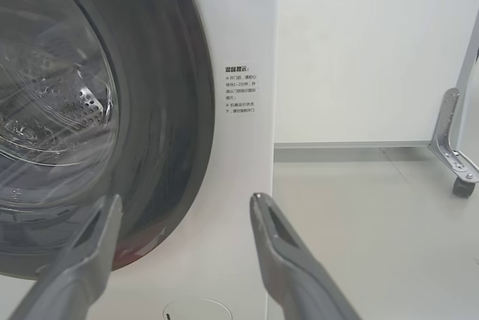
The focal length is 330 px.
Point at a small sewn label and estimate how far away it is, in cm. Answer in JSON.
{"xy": [241, 82], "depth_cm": 31.8}
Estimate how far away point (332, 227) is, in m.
0.790
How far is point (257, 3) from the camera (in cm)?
28.0
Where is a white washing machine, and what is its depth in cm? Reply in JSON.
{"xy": [23, 71], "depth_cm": 36.9}
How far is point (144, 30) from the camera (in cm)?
28.3
